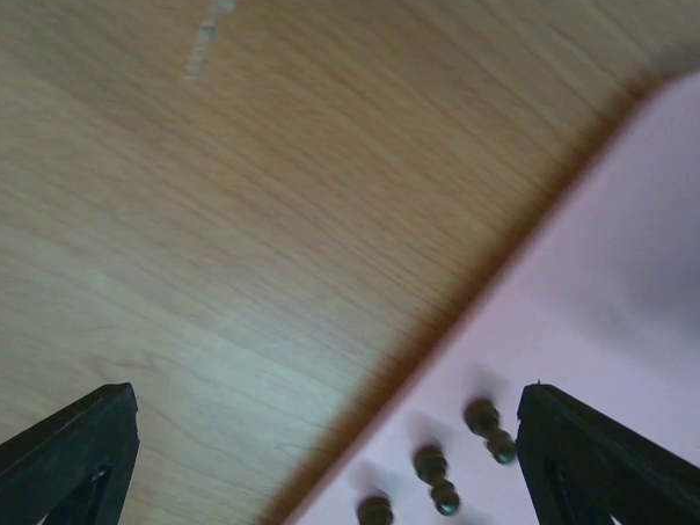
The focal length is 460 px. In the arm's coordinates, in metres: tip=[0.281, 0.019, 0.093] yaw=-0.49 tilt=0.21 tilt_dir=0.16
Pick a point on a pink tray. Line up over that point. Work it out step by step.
Pink tray: at (590, 315)
Where the gripper would land: (292, 277)
Error right in the picture ≈ 0.128 m
Error up in the picture ≈ -0.025 m
Picture right, in the arm's axes = (cos(yaw), sin(yaw)) = (cos(-0.49), sin(-0.49)) = (0.882, -0.471)
Picture up, in the arm's axes = (-sin(yaw), cos(yaw)) = (0.471, 0.882)
Move = error right × picture right + error up × picture up = 0.128 × (0.882, -0.471) + (-0.025) × (0.471, 0.882) = (0.101, -0.082) m
Target = tip + move = (0.281, 0.019) + (0.101, -0.082) = (0.382, -0.063) m
Distance to move = √(0.101² + (-0.082)²) = 0.130 m
Already lined up (within 0.02 m)? 0.130 ≥ 0.02, so no
